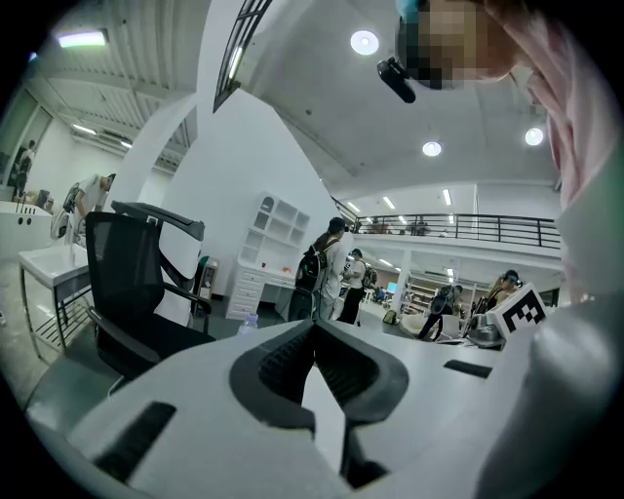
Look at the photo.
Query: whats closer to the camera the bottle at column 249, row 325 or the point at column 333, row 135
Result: bottle at column 249, row 325
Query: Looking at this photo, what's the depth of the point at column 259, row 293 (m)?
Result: 1.87
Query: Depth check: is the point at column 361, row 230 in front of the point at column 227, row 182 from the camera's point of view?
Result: No.
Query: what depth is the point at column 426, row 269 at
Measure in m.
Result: 5.02
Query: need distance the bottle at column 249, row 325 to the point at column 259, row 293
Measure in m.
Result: 1.62
